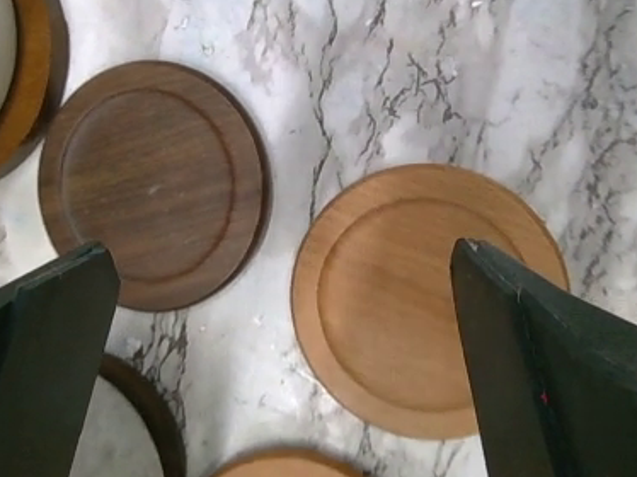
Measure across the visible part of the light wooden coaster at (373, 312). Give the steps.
True size ≈ 8.9 cm
Edge pixels: (346, 406), (487, 179)
Apparent size = √((487 − 346)² + (406 − 179)²) = 267 px
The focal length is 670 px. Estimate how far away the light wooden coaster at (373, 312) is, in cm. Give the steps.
Depth = focal length × true size ÷ apparent size = 670 × 8.9 ÷ 267 = 22.3 cm
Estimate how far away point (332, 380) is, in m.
0.224
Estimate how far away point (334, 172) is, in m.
0.228
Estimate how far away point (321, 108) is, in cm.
22.9
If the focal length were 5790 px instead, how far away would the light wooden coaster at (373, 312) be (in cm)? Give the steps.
Depth = focal length × true size ÷ apparent size = 5790 × 8.9 ÷ 267 = 193.0 cm
